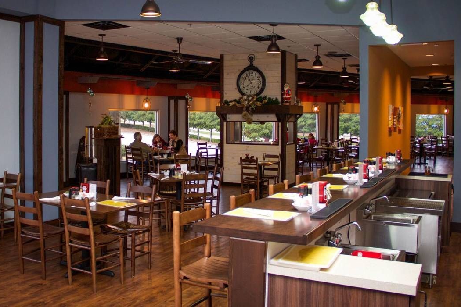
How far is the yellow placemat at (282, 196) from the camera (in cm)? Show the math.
Endpoints: (270, 195), (297, 196)
Real size ≈ 21.8 cm
Apparent size = √((297 − 270)² + (196 − 195)²) = 27 px
Focal length ≈ 510 px
Depth = focal length × real size / apparent size = 510 × 21.8 / 27 = 411.8 cm
